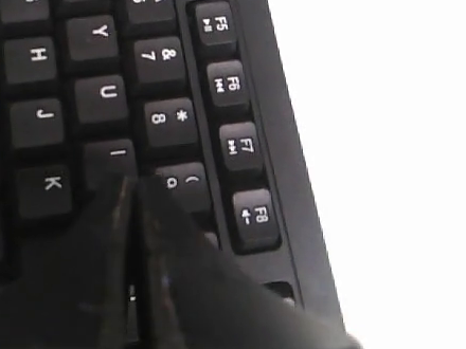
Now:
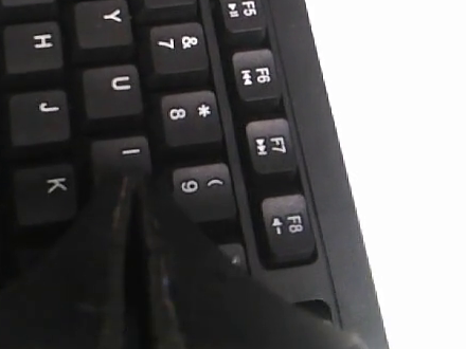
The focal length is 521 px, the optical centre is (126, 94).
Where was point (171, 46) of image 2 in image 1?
[152, 57]
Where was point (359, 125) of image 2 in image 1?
[320, 125]
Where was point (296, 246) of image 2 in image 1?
[262, 234]
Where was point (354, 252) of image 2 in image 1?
[312, 237]
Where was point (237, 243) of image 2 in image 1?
[212, 233]
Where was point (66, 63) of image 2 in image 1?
[59, 74]
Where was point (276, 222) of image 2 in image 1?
[245, 213]
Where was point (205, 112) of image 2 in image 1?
[183, 117]
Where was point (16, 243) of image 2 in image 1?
[18, 234]
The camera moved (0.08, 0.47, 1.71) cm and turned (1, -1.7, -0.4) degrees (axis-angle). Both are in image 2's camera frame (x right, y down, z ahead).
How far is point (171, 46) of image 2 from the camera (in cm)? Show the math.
Match in image 1: (152, 57)
Lens distortion: small
With the camera's turn undone = (152, 57) rotated by (-1, 1.7, 0.4) degrees = (168, 66)
Disparity in y = 66 - 46 = 20 px
Pixels from centre = 66 - 94 = -28 px
Depth = (focal length * move down - pixels from centre * move ahead) / disparity = (521 * 0.47 - (-28) * 1.71) / 20 = (244.87 - (-47.88)) / 20 = 292.75 / 20 = 14.6 cm
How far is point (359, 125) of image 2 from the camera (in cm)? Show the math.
Match in image 1: (320, 125)
Lens distortion: small
With the camera's turn undone = (320, 125) rotated by (-1, 1.7, 0.4) degrees = (338, 136)
Disparity in x = 338 - 359 = -21 px
Pixels from centre = 338 - 126 = 212 px
Depth = (focal length * move right - pixels from centre * move ahead) / disparity = (521 * 0.08 - 212 * 1.71) / (-21) = (41.68 - 362.52) / (-21) = -320.84 / (-21) = 15.3 cm
